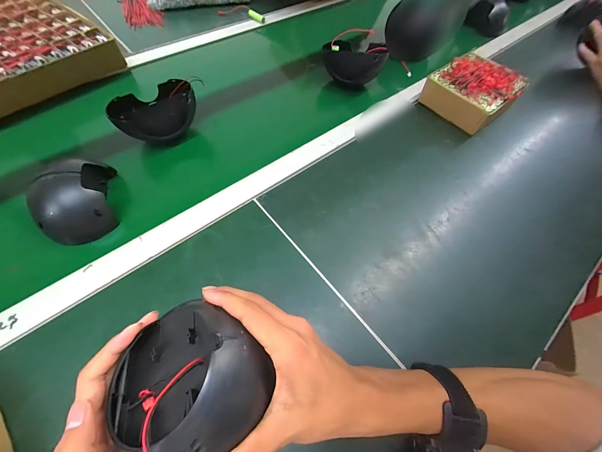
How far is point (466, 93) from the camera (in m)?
0.493
